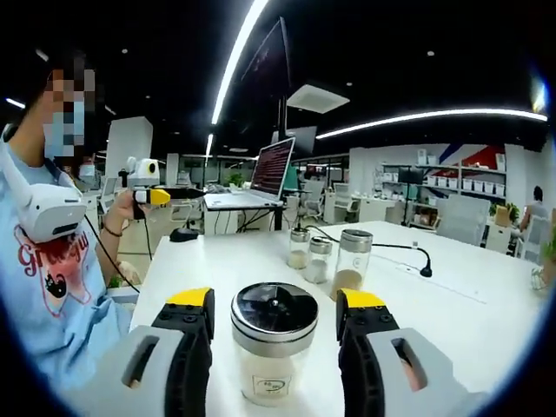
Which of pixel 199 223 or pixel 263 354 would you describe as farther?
pixel 199 223

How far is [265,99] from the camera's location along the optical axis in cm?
63.6

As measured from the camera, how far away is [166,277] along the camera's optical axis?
310 millimetres

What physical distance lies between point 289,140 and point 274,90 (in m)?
0.203

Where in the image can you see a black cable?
[426,271]

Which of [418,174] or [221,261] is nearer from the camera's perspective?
[221,261]

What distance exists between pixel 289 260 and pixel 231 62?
2532 millimetres

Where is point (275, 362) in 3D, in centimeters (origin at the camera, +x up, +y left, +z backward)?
(-17.9, 0.1, -15.6)

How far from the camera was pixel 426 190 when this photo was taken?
3.841m

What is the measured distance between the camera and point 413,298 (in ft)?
0.840

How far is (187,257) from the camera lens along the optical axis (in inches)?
16.55

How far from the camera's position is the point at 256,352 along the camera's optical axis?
0.081m

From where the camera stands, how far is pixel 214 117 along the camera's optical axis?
4025 mm

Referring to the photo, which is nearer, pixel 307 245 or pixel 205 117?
pixel 307 245

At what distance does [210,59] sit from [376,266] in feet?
9.672

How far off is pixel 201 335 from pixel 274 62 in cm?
74.6

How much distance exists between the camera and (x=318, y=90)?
2.537 m

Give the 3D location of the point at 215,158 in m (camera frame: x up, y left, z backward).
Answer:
(1.419, 1.760, -4.926)

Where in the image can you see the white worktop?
(451, 321)
